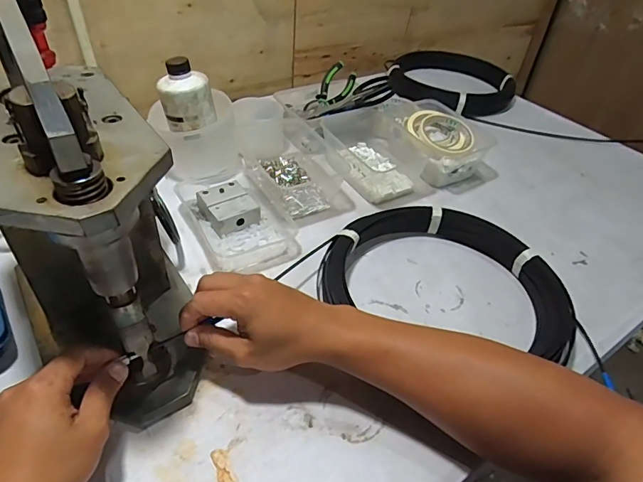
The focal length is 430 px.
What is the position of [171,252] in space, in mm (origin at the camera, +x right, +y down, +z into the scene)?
(-194, 14, 559)

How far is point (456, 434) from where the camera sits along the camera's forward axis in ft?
1.174

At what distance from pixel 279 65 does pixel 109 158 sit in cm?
80.1

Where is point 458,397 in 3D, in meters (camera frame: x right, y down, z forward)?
(0.110, 0.126, 0.350)

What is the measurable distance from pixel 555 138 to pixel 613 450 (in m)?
0.699

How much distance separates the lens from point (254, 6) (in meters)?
0.905

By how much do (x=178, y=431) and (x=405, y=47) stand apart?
1.144m

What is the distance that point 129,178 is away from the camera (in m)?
0.294

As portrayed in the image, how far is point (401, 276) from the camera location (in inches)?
21.87

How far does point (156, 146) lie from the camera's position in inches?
12.68

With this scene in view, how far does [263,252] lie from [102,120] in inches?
10.14

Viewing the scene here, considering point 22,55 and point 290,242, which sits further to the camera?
point 290,242

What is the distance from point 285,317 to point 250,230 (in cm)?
24.6

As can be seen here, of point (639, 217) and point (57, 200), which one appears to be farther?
point (639, 217)

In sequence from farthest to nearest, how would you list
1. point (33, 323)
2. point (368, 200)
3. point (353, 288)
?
1. point (368, 200)
2. point (353, 288)
3. point (33, 323)

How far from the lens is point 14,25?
295mm

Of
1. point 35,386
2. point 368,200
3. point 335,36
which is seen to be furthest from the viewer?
point 335,36

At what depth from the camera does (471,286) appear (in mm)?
544

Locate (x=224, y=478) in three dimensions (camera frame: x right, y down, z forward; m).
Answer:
(-0.081, 0.197, 0.359)

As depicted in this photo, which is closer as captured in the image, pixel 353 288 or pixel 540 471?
pixel 540 471

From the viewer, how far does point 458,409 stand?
351mm

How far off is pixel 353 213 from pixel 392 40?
0.747m

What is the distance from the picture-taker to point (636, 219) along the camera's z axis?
658 mm
